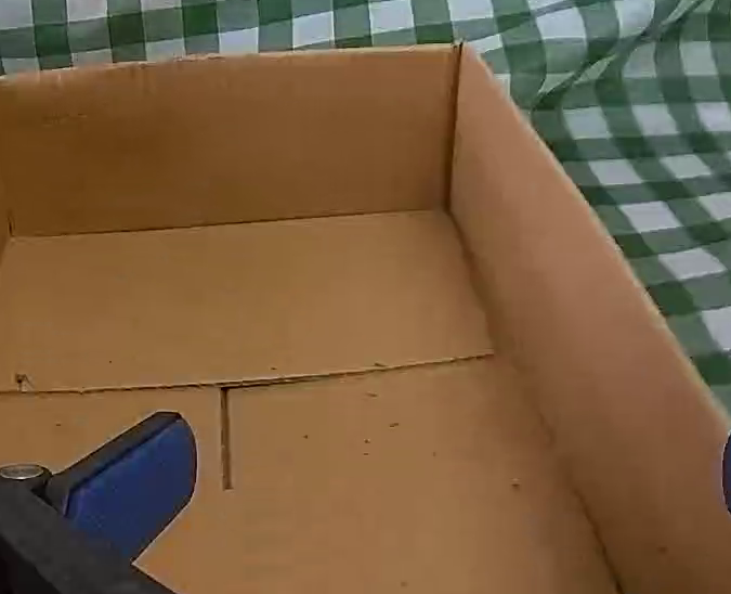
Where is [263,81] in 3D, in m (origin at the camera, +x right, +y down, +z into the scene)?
(-0.054, -0.110, 0.406)

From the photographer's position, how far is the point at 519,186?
341 mm

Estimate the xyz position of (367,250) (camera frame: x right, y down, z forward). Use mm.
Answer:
(1, -25, 436)

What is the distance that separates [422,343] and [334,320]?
0.151 ft

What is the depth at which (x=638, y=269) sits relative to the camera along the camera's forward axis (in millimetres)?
470

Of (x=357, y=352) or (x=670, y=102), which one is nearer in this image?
(x=357, y=352)

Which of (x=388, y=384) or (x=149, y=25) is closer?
(x=388, y=384)

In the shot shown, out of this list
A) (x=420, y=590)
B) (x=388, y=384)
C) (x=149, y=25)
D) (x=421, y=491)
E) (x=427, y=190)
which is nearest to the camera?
(x=420, y=590)

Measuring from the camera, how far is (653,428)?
23.2 centimetres

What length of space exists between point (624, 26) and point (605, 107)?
0.268 feet

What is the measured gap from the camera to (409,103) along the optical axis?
42.2cm

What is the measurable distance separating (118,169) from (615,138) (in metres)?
0.372

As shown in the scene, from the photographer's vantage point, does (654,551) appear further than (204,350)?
No

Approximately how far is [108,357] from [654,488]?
0.838ft

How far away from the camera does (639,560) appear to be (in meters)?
0.247

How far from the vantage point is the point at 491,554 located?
28.2cm

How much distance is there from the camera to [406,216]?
0.460m

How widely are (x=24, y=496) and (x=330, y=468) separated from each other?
241 millimetres

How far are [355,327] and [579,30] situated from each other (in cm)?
29.8

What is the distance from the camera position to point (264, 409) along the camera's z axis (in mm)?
350

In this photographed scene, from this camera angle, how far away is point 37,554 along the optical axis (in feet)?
0.246

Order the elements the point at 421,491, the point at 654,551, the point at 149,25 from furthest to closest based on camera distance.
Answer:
the point at 149,25
the point at 421,491
the point at 654,551

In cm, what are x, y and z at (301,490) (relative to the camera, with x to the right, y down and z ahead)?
(-2.6, 7.6, 31.3)
